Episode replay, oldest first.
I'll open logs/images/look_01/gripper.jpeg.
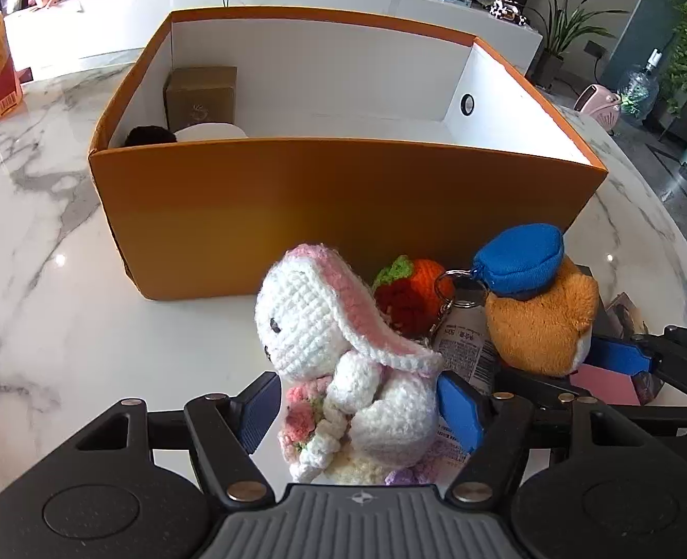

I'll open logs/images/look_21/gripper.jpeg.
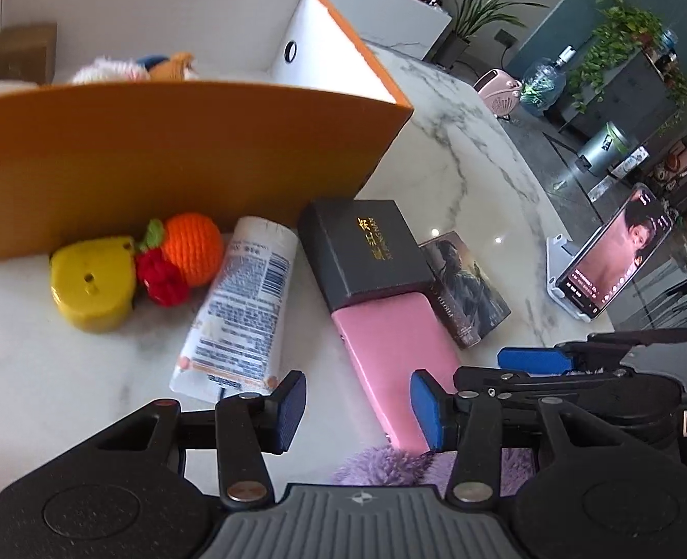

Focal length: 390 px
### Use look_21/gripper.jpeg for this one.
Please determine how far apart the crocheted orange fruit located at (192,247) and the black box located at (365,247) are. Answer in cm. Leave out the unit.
11.0

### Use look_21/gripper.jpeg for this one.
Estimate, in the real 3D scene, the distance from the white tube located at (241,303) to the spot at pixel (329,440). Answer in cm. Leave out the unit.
9.2

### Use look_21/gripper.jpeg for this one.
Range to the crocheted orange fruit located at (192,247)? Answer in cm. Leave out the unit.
19.1

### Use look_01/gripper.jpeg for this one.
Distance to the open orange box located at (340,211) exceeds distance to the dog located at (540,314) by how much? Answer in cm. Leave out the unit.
3.5

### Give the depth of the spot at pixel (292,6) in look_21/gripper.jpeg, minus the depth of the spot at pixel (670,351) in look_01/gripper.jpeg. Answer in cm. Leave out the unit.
16.8

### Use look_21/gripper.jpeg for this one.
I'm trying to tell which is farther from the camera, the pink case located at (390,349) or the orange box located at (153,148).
pink case

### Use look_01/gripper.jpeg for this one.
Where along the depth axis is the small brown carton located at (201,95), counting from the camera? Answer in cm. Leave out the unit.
27.5

